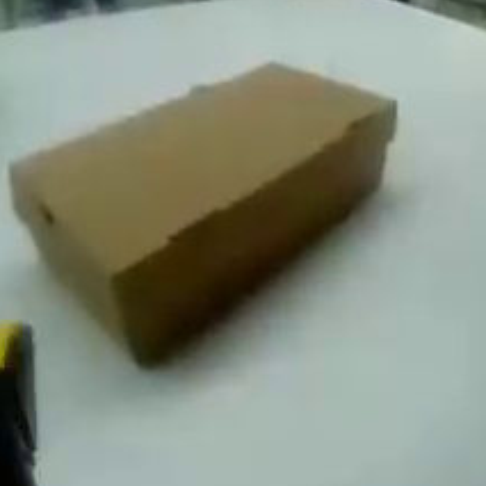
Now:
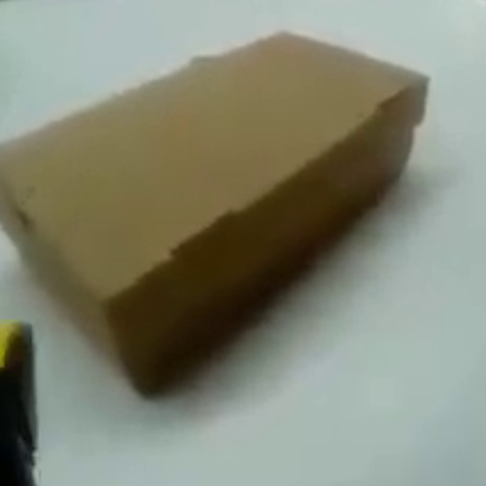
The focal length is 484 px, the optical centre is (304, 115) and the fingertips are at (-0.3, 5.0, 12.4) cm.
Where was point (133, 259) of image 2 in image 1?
[137, 244]
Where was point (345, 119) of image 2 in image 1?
[321, 136]
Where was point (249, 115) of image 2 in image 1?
[238, 133]
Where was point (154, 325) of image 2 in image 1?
[155, 304]
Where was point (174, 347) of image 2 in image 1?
[170, 326]
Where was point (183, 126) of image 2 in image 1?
[182, 142]
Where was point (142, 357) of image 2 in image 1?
[143, 332]
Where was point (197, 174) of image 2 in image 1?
[192, 180]
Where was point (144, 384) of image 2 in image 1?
[144, 356]
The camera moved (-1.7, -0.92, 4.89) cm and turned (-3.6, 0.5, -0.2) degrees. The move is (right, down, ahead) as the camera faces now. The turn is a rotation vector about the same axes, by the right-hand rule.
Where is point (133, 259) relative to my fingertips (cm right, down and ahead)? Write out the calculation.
In image 1: (137, 244)
Lens distortion: large, but it mostly cancels out here
Without the rotation = (137, 244) rotated by (3.6, -0.5, 0.2) degrees = (134, 212)
Shift in y = 212 − 259 = -47 px
Pixels from centre = 212 − 115 = 97 px
Depth = (focal length × move down − pixels from centre × move ahead) ÷ shift = (484 × (-0.92) − 97 × 4.89) ÷ (-47) = (-445.28 − 474.33) ÷ (-47) = -919.61 ÷ (-47) = 19.6 cm
Right of the camera ≈ -7.5 cm
Down from the camera ≈ 6.3 cm
Offset = (right, down, depth) − fingertips = (-7.5, 6.3, 19.6) − (-0.3, 5.0, 12.4) = (-7.2, 1.3, 7.2) cm
Would the fingertips close on that exact spot? no
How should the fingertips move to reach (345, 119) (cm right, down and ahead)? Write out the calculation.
In image 1: (321, 136)
Lens distortion: small
Without the rotation = (321, 136) rotated by (3.6, -0.5, 0.2) degrees = (317, 106)
Shift in x = 317 − 345 = -28 px
Pixels from centre = 317 − 304 = 13 px
Depth = (focal length × move right − pixels from centre × move ahead) ÷ shift = (484 × (-1.7) − 13 × 4.89) ÷ (-28) = (-822.8 − 63.57) ÷ (-28) = -886.37 ÷ (-28) = 31.7 cm
Right of the camera = (x − centre x) × depth ÷ focal length = (345 − 304) × 31.7 ÷ 484 = 2.7 cm
Down from the camera = (y − centre y) × depth ÷ focal length = (119 − 115) × 31.7 ÷ 484 = 0.3 cm
Offset = (right, down, depth) − fingertips = (2.7, 0.3, 31.7) − (-0.3, 5.0, 12.4) = (3.0, -4.7, 19.3) cm
Would the fingertips close on that exact spot? no
